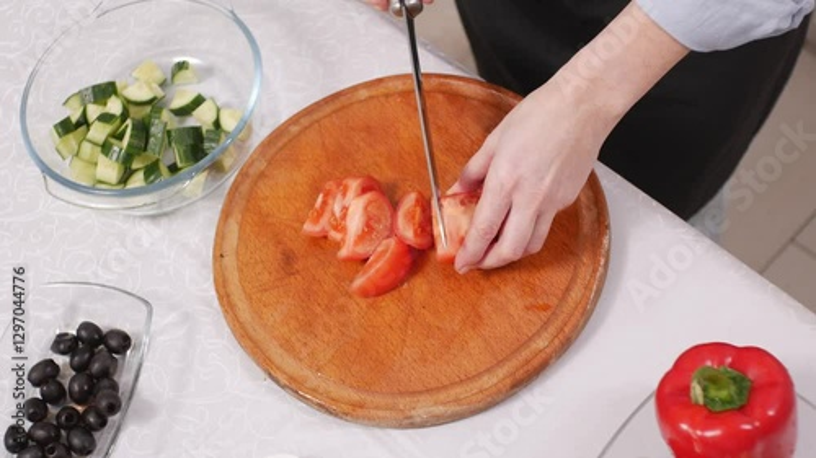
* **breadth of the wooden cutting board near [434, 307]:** 29 cm
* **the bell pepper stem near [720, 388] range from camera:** 101 cm
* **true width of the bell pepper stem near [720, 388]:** 4 cm
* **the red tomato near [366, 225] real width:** 4 cm
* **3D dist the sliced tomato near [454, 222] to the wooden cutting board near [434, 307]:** 7 cm
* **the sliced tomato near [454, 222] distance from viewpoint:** 121 cm
